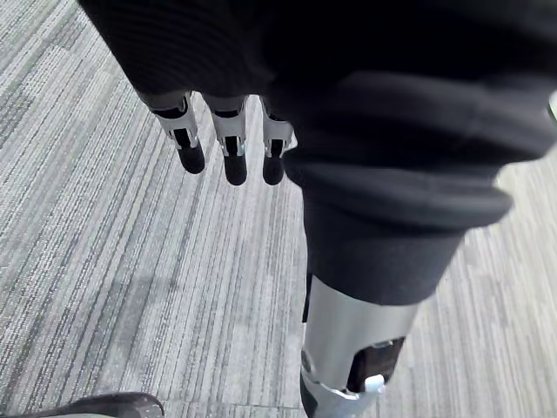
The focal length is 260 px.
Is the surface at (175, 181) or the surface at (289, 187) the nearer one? surface at (175, 181)
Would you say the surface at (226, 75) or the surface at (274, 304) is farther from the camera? surface at (274, 304)
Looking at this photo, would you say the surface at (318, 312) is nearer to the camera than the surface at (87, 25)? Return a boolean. True
